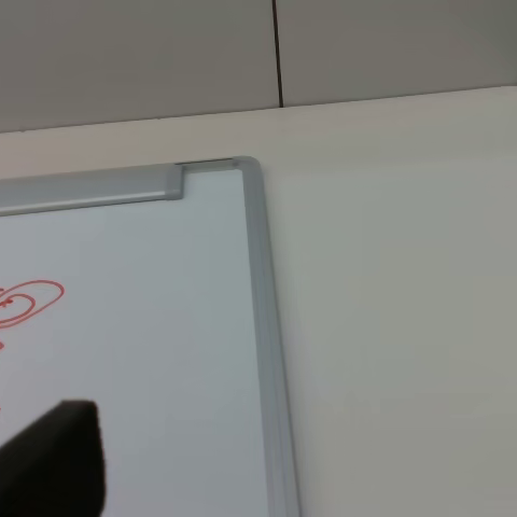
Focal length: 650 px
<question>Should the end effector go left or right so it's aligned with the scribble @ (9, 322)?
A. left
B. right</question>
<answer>A</answer>
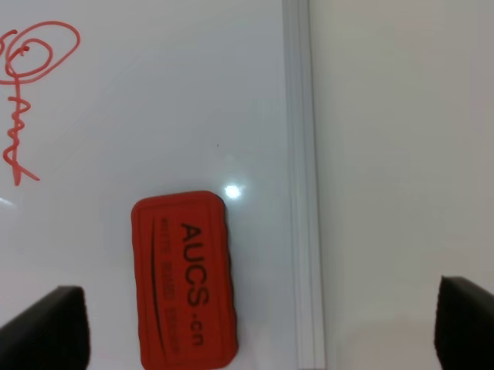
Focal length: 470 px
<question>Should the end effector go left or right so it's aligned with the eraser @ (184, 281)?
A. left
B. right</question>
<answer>A</answer>
